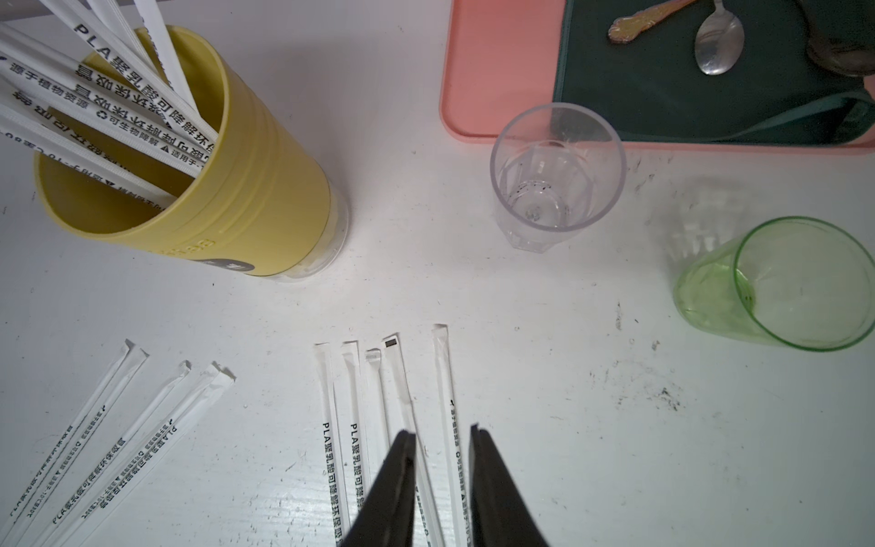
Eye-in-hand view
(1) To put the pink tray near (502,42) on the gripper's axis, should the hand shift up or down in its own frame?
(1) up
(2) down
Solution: 1
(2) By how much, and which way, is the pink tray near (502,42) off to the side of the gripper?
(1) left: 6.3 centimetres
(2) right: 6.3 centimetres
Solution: 2
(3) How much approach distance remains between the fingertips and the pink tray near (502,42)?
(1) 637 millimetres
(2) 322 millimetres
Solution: 2
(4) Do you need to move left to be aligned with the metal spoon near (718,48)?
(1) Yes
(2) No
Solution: 2
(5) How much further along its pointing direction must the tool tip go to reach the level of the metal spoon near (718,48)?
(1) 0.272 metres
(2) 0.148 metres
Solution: 1
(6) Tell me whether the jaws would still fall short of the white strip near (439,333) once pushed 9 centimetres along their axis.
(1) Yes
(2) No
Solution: 1
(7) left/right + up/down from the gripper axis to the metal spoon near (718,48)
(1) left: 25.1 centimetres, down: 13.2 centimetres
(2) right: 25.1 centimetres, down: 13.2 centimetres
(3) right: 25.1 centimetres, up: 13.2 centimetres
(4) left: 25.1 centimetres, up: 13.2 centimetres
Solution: 3
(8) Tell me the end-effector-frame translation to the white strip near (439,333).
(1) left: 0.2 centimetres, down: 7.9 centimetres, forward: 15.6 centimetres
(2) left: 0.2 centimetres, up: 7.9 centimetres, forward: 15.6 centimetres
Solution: 1
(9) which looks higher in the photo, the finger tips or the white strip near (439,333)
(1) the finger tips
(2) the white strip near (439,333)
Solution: 2
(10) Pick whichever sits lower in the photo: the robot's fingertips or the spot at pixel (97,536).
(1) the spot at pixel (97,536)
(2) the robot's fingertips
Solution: 1
